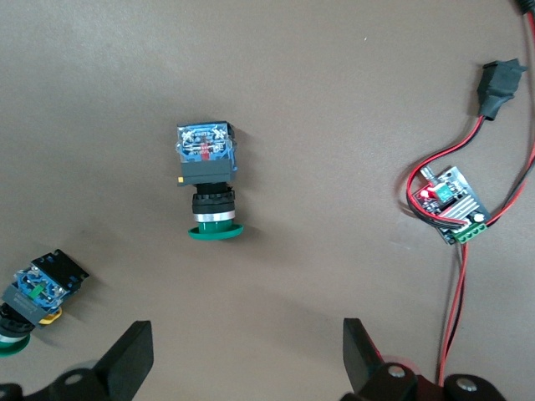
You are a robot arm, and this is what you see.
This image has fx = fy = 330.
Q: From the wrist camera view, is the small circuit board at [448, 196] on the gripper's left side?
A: No.
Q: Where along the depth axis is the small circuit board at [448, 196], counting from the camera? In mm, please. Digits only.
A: 229
